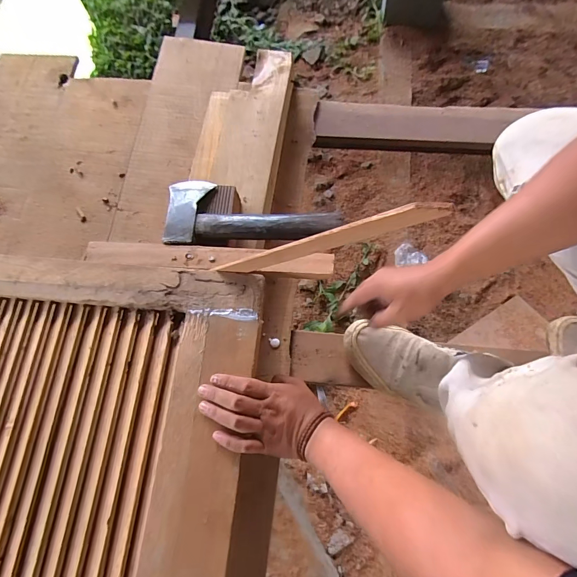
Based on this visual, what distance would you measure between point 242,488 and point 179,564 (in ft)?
0.493

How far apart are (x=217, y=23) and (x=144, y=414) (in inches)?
91.89

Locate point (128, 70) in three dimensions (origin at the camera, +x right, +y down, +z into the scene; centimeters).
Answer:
(-90.9, -122.9, 202.1)

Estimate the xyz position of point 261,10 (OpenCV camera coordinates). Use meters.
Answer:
(-0.159, -1.651, 2.133)

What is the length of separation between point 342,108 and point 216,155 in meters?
0.311

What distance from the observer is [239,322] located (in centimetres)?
46.5

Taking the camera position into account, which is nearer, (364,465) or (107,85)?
(364,465)

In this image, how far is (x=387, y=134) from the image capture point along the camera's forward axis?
73.4cm

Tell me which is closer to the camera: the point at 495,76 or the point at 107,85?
the point at 107,85

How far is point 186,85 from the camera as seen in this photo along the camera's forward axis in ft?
2.529

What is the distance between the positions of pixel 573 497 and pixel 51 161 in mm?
920

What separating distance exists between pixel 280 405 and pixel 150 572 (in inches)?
9.01

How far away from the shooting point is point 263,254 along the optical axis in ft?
1.395

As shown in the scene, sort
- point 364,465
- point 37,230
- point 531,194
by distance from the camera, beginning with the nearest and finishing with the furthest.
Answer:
1. point 364,465
2. point 531,194
3. point 37,230

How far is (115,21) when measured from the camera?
79.36 inches

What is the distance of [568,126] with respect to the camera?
438mm

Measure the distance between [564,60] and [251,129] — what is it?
2088 mm

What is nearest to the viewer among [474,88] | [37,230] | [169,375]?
[169,375]

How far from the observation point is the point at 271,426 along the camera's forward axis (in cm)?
42.3

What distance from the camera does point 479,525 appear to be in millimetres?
240

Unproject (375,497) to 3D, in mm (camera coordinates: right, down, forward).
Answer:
(75, 180, 295)

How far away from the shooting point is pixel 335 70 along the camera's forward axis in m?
1.939

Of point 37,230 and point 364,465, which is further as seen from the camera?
point 37,230
